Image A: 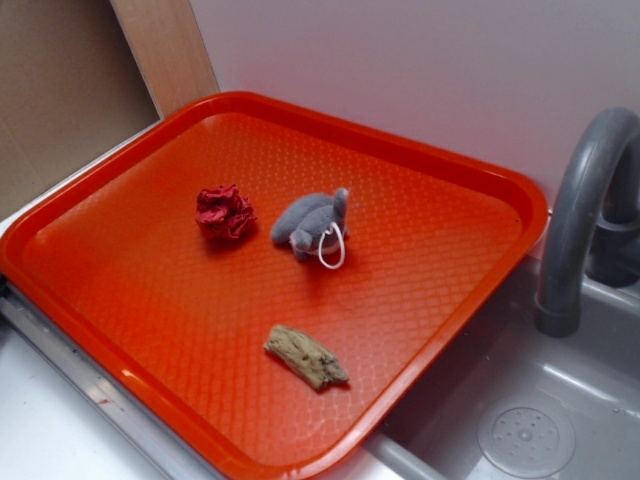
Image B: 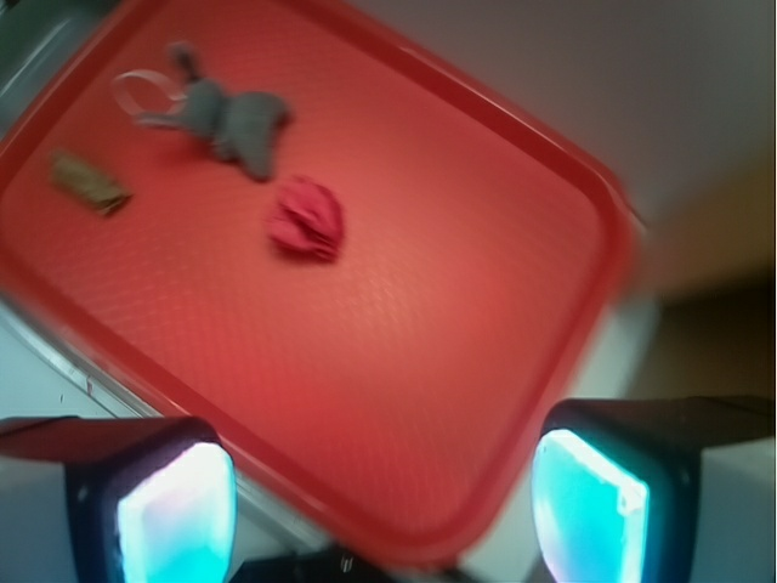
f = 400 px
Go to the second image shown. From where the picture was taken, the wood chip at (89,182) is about 279 mm away.
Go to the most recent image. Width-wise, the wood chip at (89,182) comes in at 25 mm.
